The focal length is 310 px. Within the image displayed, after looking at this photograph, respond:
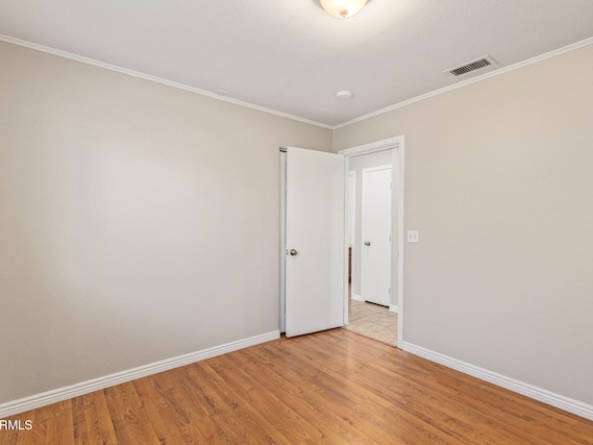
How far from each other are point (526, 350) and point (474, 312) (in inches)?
16.6

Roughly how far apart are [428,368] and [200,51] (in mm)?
3216

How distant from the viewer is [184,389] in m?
2.40

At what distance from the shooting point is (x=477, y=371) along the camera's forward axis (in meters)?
2.61

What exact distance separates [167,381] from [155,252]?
107 cm

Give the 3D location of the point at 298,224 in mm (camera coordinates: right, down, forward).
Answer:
(20, 24, 3489)

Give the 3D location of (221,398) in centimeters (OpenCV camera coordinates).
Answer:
(-56, 131, 228)

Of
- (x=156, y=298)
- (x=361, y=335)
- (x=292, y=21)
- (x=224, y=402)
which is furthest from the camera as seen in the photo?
(x=361, y=335)

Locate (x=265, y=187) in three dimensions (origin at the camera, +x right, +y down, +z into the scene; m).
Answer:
(-0.35, -0.39, 3.36)

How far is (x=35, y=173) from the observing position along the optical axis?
2.11m

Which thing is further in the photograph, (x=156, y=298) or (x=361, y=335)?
(x=361, y=335)

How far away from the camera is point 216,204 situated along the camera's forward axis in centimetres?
299

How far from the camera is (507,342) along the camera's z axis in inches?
96.5

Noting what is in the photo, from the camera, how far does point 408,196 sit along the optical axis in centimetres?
312

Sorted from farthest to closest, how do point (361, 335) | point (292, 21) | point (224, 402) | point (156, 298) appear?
point (361, 335), point (156, 298), point (224, 402), point (292, 21)

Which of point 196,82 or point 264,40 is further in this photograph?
point 196,82

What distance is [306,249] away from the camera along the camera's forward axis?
11.7 feet

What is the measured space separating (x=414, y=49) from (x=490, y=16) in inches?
18.4

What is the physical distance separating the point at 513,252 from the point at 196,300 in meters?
2.72

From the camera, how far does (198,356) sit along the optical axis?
9.42 ft

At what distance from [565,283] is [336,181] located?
2.33m

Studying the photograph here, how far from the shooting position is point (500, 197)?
2488mm
